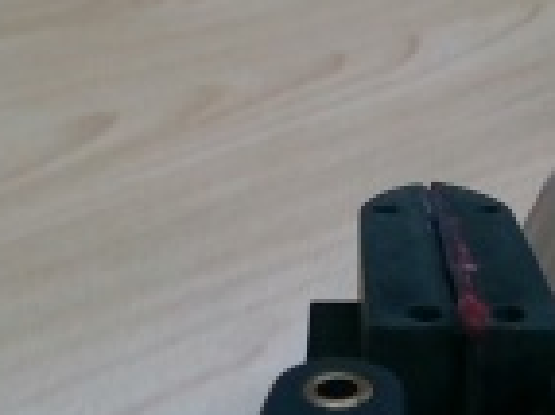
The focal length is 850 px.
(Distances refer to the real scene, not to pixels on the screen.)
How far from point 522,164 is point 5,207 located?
15.3 centimetres

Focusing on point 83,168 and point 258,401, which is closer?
point 258,401

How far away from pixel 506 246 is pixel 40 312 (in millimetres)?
139

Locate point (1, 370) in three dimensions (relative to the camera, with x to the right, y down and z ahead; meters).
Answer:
(-0.061, 0.036, 0.193)

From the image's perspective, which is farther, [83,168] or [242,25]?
[242,25]

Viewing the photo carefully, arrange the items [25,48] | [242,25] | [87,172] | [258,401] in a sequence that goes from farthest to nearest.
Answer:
[242,25]
[25,48]
[87,172]
[258,401]

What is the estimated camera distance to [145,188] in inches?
9.37

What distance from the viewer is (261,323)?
20.9cm

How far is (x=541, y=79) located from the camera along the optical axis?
29.8cm

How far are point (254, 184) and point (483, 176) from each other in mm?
71

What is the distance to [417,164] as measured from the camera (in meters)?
0.257

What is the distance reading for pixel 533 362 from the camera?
0.260ft

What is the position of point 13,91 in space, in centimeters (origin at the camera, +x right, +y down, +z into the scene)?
(-7.9, -3.5, 26.2)

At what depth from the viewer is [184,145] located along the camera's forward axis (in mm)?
253

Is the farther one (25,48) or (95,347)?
(25,48)

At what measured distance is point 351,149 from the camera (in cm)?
25.9

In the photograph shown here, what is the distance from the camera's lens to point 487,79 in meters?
0.294

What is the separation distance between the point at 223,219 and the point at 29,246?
0.165ft

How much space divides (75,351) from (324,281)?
0.211ft

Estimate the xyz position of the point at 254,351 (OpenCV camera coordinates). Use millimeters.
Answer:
(-5, 34, 203)

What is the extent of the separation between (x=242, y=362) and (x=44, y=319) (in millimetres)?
48

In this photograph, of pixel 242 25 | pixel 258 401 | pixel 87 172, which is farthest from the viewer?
pixel 242 25

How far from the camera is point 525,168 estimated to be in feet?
0.859
